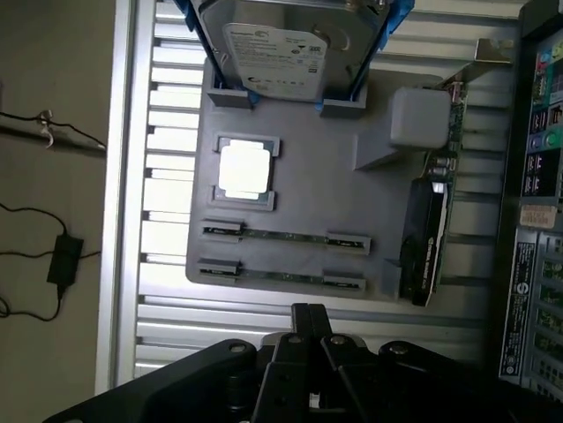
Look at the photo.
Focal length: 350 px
The straight-line distance between the surface at (286, 69) and the surface at (281, 164) is 91 millimetres.
Between the surface at (281, 164) and the surface at (286, 69), the object deeper in the scene is the surface at (281, 164).
The surface at (386, 95) lies at roughly 310 millimetres from the camera.
The camera is separated from the surface at (141, 271) by 325 millimetres.
Seen from the camera, the surface at (380, 332) lies at a depth of 321 millimetres.
The distance between the lens and the surface at (537, 56) is 290 millimetres.
The surface at (537, 56) and the surface at (380, 332) are 274 millimetres apart.
A string stretched from the surface at (503, 186) to the surface at (386, 95) would measure 131 millimetres.
